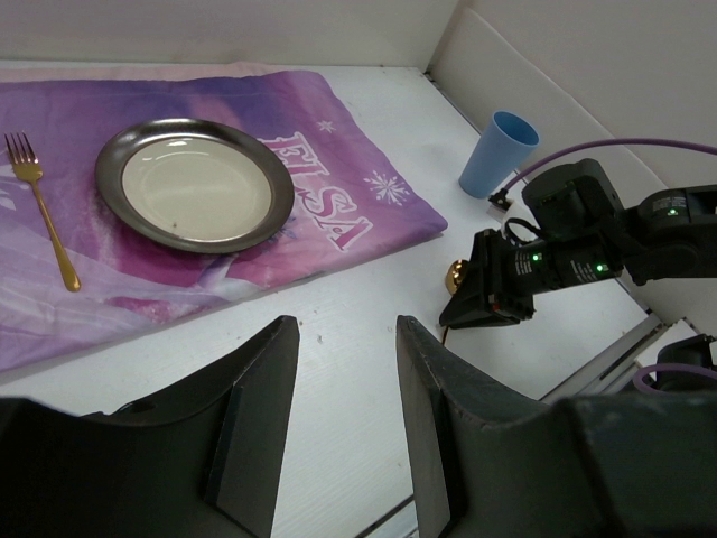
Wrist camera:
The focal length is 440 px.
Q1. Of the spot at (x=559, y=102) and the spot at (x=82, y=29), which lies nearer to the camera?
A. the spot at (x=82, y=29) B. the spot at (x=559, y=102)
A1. A

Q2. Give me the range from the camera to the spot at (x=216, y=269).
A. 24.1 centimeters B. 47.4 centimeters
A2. B

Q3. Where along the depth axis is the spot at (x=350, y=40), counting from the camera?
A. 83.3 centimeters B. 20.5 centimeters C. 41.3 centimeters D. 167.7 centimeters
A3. A

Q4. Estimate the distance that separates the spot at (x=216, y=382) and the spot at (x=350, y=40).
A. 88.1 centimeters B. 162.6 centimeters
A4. A

